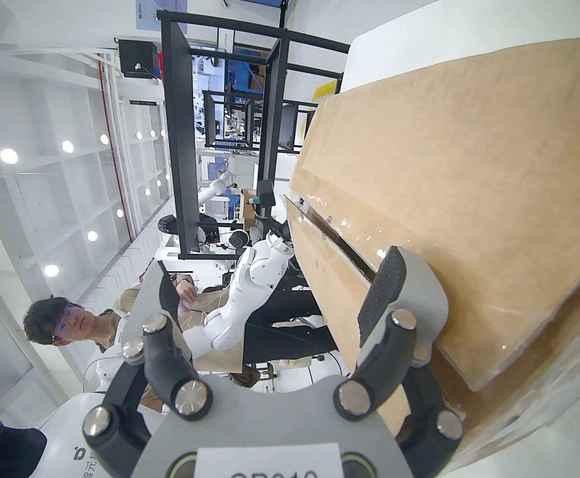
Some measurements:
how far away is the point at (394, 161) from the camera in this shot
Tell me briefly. 0.121 metres.
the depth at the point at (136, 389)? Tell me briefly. It's roughly 0.071 metres from the lens.
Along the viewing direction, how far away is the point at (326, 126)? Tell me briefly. Around 0.221 metres.
